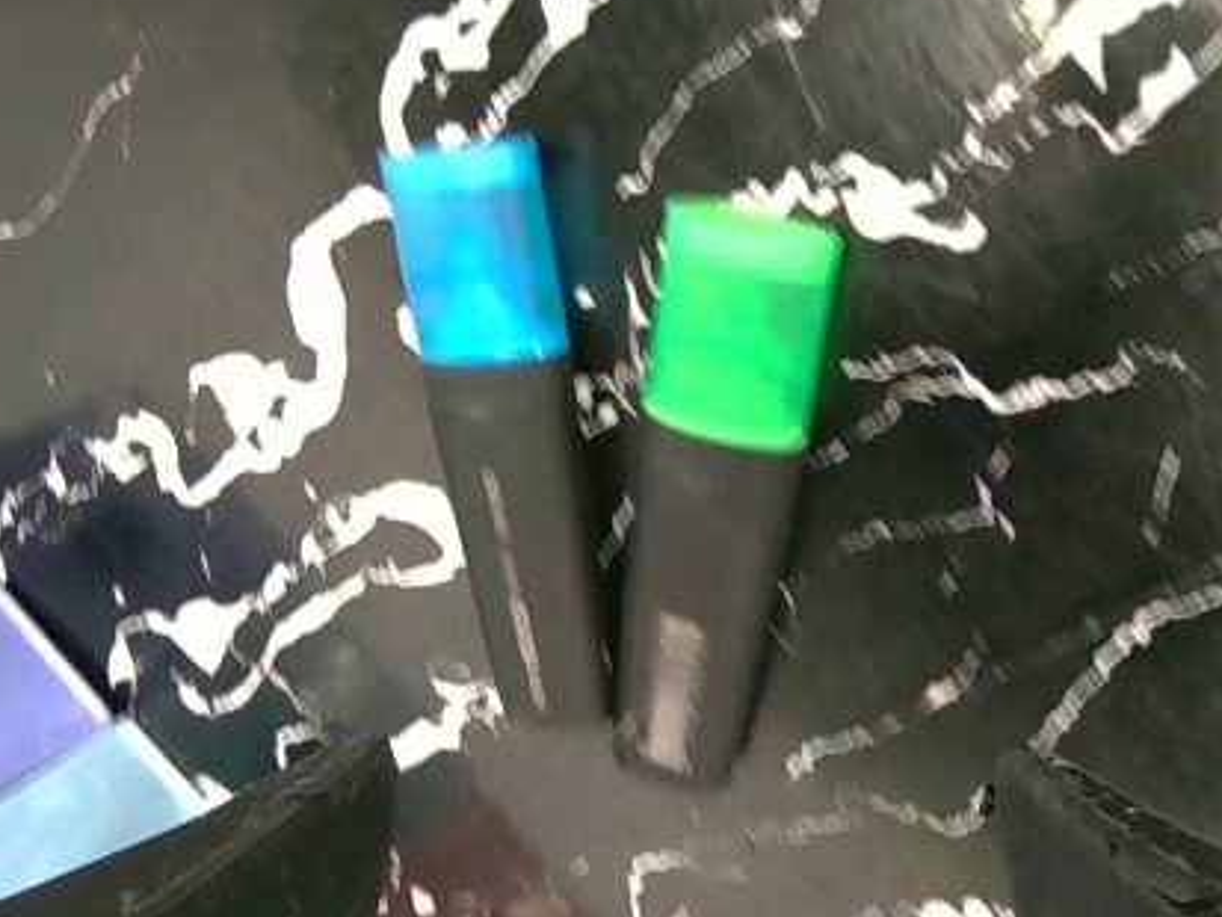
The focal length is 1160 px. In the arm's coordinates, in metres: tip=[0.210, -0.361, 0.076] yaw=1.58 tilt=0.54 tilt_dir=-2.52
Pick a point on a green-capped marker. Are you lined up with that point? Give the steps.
Green-capped marker: pixel (750, 282)
Where the gripper would land: (821, 592)
Gap right in the image ≈ -0.008 m
Gap up in the image ≈ 0.056 m
Image right, in the arm's axes = (cos(yaw), sin(yaw)) = (cos(1.58), sin(1.58)) = (-0.009, 1.000)
Image up, in the arm's axes = (-sin(yaw), cos(yaw)) = (-1.000, -0.009)
Move = gap right × image right + gap up × image up = -0.008 × (-0.009, 1.000) + 0.056 × (-1.000, -0.009) = (-0.056, -0.009) m
New position = tip + move = (0.210, -0.361) + (-0.056, -0.009) = (0.154, -0.370) m
Distance to move = √((-0.056)² + (-0.009)²) = 0.057 m
Lined up (within 0.02 m)? 0.057 ≥ 0.02, so no
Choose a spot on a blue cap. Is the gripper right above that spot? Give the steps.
Blue cap: pixel (466, 202)
Where the gripper would land: (821, 592)
Gap right in the image ≈ -0.054 m
Gap up in the image ≈ 0.066 m
Image right, in the arm's axes = (cos(yaw), sin(yaw)) = (cos(1.58), sin(1.58)) = (-0.009, 1.000)
Image up, in the arm's axes = (-sin(yaw), cos(yaw)) = (-1.000, -0.009)
Move = gap right × image right + gap up × image up = -0.054 × (-0.009, 1.000) + 0.066 × (-1.000, -0.009) = (-0.066, -0.055) m
New position = tip + move = (0.210, -0.361) + (-0.066, -0.055) = (0.144, -0.416) m
Distance to move = √((-0.066)² + (-0.055)²) = 0.086 m
Lined up (within 0.02 m)? 0.086 ≥ 0.02, so no
